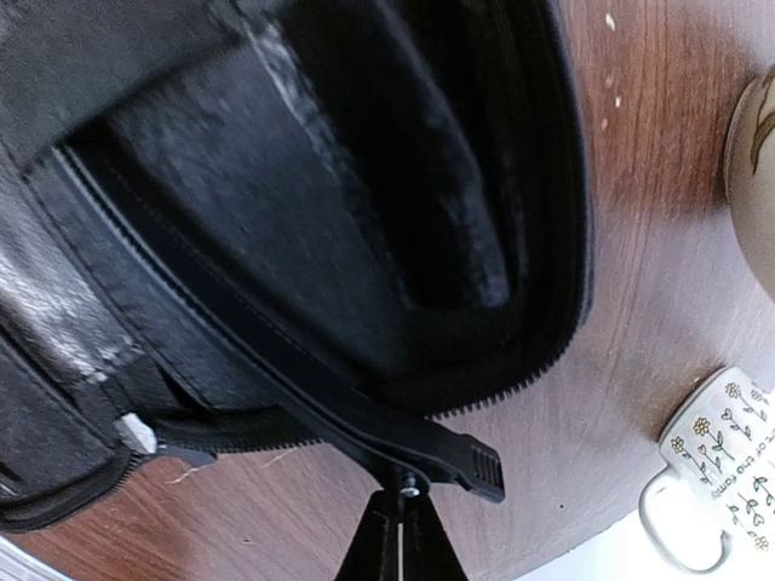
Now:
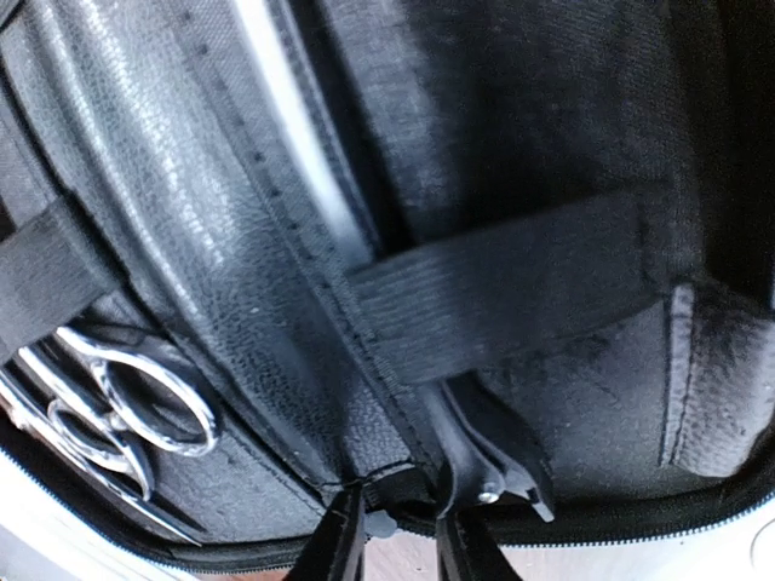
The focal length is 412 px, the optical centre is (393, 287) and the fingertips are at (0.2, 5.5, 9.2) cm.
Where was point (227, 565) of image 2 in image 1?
[45, 517]
